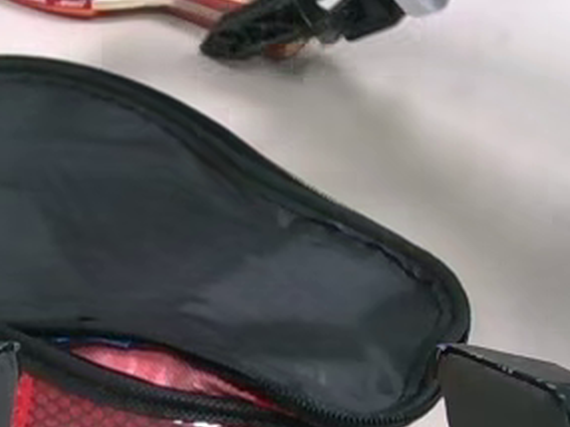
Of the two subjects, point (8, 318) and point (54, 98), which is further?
point (54, 98)

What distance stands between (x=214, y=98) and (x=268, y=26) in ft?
0.168

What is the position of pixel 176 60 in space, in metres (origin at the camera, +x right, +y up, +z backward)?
(-0.059, 0.082, -0.432)

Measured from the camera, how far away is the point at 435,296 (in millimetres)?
291

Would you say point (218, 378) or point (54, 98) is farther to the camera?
point (54, 98)

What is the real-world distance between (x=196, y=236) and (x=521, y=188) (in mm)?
155

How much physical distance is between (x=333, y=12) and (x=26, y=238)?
20.9cm

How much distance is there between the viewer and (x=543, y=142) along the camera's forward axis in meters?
0.408

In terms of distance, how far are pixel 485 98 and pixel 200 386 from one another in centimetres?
27.0

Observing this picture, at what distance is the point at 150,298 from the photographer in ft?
0.863

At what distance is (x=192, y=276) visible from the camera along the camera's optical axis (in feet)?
0.911

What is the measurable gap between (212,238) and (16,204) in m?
0.077

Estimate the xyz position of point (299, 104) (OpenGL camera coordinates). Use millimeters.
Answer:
(6, 54, -412)

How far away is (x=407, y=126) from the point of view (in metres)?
0.408

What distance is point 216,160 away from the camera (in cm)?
34.4

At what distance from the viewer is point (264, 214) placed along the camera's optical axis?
321 mm

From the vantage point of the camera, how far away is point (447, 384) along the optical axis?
10.6 cm

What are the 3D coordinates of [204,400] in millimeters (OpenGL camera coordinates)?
(-24, -55, -227)

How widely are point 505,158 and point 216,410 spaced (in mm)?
220

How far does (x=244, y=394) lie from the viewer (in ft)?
0.750
